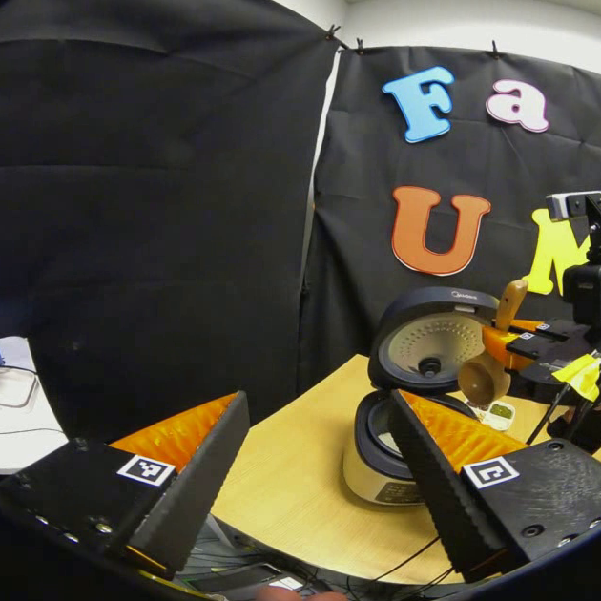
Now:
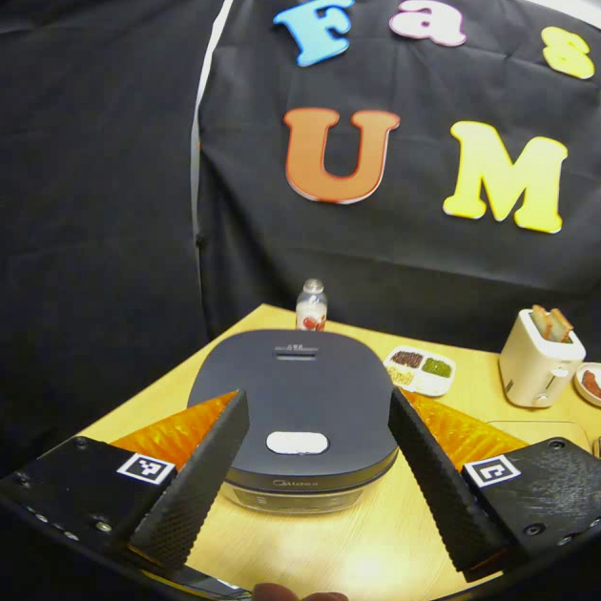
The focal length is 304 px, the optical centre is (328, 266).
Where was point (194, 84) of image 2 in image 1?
[311, 144]
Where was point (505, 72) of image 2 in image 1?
[579, 159]
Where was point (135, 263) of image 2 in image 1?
[246, 306]
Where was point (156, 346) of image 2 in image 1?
[246, 380]
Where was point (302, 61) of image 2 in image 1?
[410, 138]
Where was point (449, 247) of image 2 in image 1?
[521, 317]
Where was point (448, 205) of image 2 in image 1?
[524, 282]
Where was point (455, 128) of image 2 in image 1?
[535, 214]
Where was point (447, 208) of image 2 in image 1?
[523, 285]
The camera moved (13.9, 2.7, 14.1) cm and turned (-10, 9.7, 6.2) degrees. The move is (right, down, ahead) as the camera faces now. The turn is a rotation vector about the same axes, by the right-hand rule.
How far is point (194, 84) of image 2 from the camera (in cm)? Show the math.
Same point in image 1: (311, 144)
Lens distortion: too large to triangulate
Depth ≈ 71.2 cm
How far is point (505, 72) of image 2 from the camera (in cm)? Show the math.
Same point in image 1: (579, 159)
Lens distortion: too large to triangulate
Depth ≈ 56.5 cm
